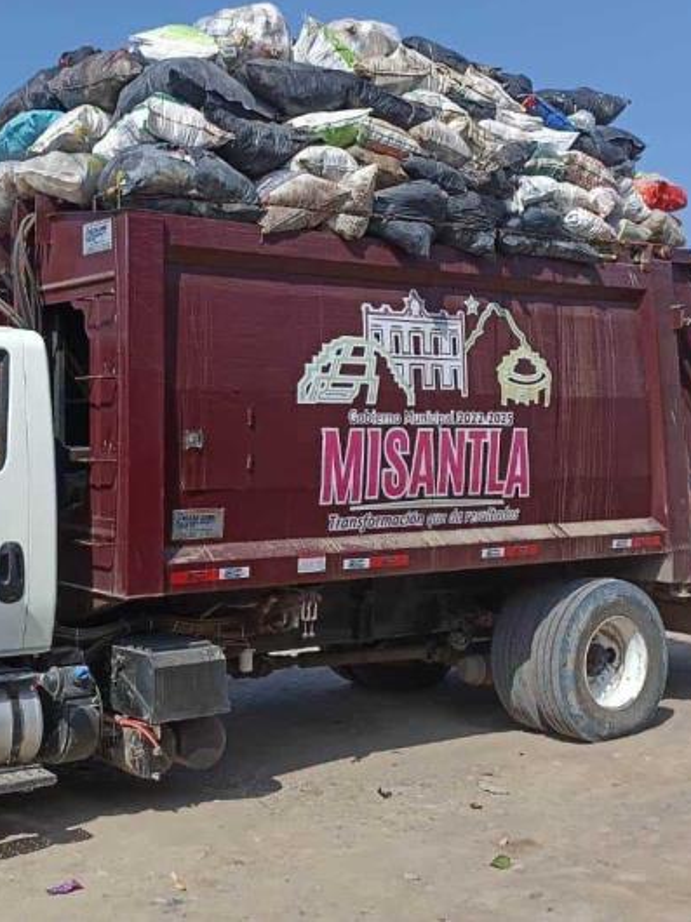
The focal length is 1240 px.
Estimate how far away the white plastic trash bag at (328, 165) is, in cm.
649.6
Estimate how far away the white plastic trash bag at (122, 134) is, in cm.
621.1
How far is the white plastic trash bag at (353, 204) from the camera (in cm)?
648.0
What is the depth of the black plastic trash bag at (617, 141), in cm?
845.7
